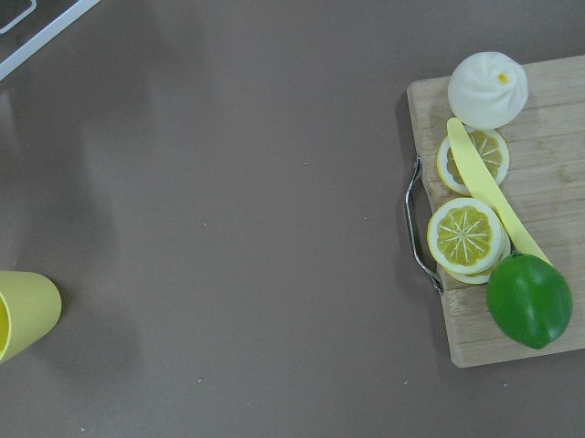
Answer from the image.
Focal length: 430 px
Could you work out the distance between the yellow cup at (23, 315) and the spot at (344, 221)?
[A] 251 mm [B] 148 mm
A
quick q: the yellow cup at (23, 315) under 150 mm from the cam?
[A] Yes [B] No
B
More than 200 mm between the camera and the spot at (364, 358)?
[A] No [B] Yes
B
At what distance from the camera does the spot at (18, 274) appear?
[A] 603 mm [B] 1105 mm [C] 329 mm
C
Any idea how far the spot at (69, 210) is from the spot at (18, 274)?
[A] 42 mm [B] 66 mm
B
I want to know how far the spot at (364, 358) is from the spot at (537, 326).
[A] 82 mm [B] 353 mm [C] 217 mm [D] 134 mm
D
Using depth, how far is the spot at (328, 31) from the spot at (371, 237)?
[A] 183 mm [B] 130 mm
A
